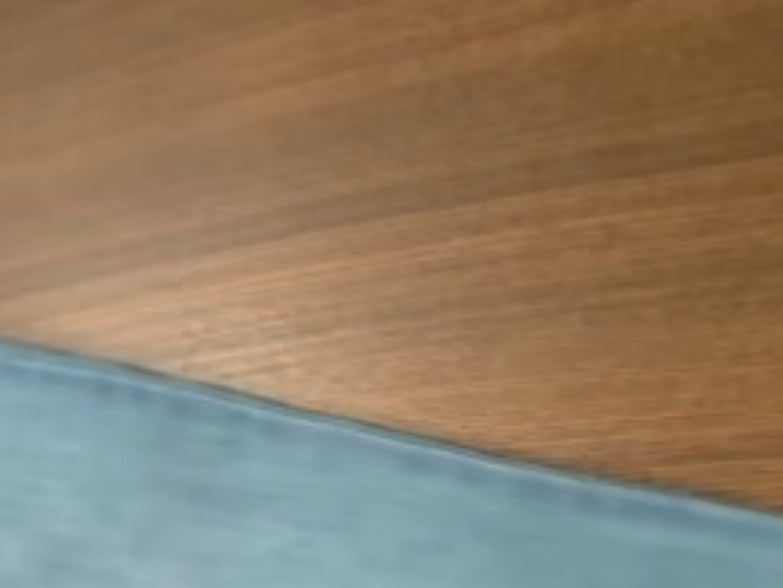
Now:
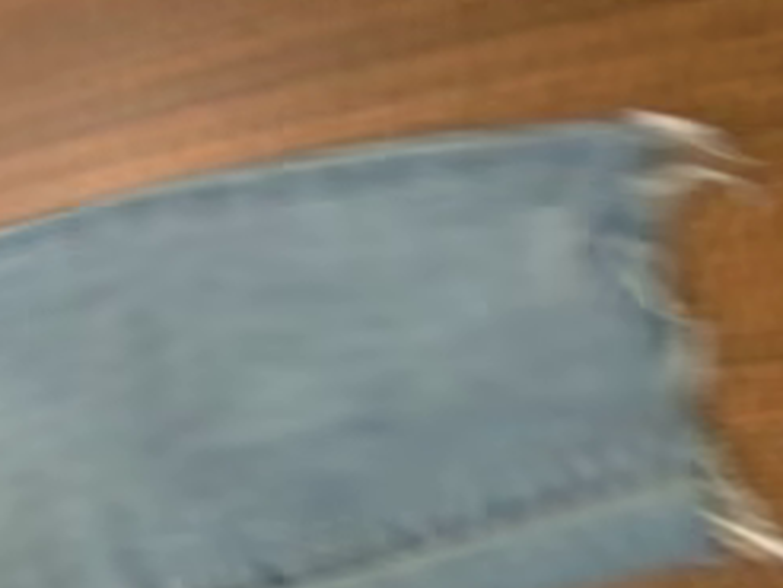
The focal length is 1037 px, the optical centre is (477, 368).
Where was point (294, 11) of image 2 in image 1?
[392, 160]
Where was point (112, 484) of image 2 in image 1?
[210, 550]
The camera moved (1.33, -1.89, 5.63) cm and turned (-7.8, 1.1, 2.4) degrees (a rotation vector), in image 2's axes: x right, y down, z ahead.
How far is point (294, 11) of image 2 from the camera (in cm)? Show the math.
Same point in image 1: (392, 160)
Lens distortion: small
Corrected for the turn = (392, 160) rotated by (7.8, -1.1, -2.4) degrees = (356, 12)
Parallax in x = 356 - 294 = 62 px
Pixels from centre = 356 - 477 = -121 px
Depth = (focal length * move right - pixels from centre * move ahead) / parallax = (1037 * 1.33 - (-121) * 5.63) / 62 = (1379.21 - (-681.23)) / 62 = 2060.44 / 62 = 33.2 cm
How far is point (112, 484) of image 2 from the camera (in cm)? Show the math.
Same point in image 1: (210, 550)
Lens distortion: small
Corrected for the turn = (210, 550) rotated by (7.8, -1.1, -2.4) degrees = (198, 419)
Parallax in x = 198 - 112 = 86 px
Pixels from centre = 198 - 477 = -279 px
Depth = (focal length * move right - pixels from centre * move ahead) / parallax = (1037 * 1.33 - (-279) * 5.63) / 86 = (1379.21 - (-1570.77)) / 86 = 2949.98 / 86 = 34.3 cm
